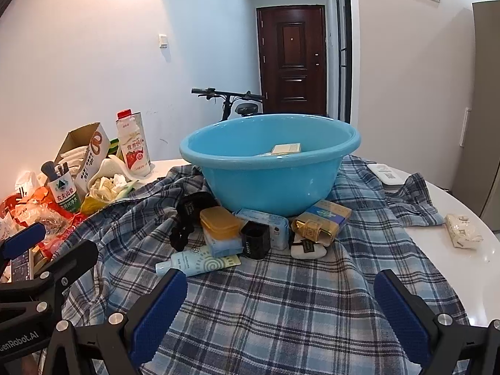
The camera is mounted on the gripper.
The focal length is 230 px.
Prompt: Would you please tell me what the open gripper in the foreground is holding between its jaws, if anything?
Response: Nothing, it's empty

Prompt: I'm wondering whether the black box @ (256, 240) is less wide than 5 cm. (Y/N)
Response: Y

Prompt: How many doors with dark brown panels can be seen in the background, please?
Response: One door

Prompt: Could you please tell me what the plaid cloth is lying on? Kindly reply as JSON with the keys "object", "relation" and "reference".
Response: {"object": "plaid cloth", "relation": "on", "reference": "white table"}

